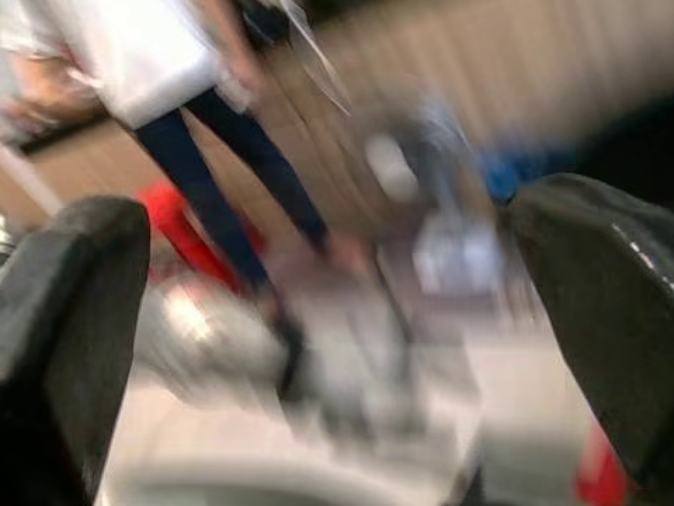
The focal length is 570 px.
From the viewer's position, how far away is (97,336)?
0.233 feet

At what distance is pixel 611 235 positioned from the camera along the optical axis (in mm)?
72

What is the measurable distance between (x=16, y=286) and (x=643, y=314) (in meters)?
0.076

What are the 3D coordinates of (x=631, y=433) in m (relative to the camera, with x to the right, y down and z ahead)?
(0.040, 0.024, 0.080)

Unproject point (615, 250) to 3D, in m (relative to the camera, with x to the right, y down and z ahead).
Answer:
(0.034, 0.000, 0.071)

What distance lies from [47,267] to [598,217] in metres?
0.069

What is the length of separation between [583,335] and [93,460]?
0.232 feet

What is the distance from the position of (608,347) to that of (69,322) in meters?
0.071

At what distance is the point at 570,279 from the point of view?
82 mm

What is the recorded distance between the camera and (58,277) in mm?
64

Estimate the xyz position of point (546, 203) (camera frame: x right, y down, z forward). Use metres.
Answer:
(0.032, -0.008, 0.089)

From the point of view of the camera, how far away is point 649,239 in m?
0.070

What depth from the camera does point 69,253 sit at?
68 millimetres

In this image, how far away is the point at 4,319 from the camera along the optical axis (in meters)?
0.060

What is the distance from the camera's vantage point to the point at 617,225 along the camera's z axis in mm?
72

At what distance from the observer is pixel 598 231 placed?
0.241 feet
